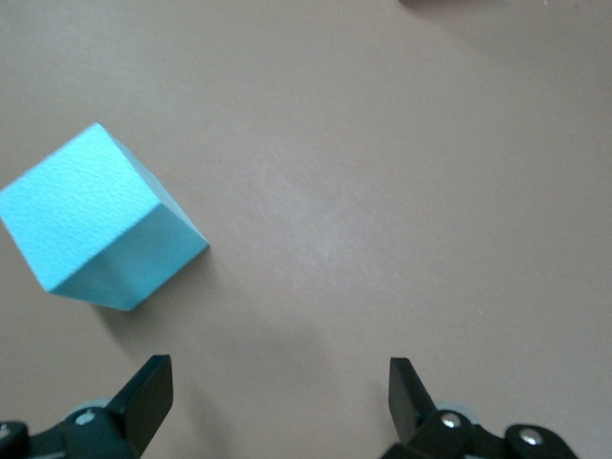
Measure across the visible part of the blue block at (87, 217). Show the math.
True size ≈ 8.6 cm
Edge pixels: (42, 160), (149, 295)
Size in pixels = sqrt((149 - 42)^2 + (295 - 160)^2) = 172 px
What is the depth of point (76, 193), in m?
0.167
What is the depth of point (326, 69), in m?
0.254
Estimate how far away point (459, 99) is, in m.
0.238
